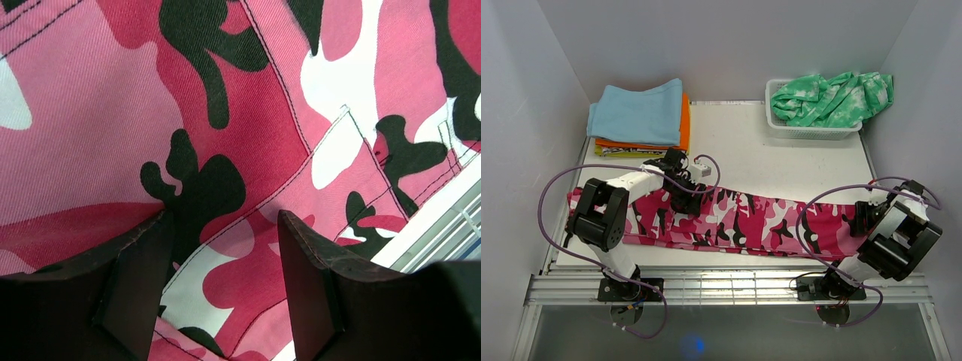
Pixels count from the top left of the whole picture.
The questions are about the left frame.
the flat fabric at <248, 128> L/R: right
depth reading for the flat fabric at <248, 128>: 0.132 metres
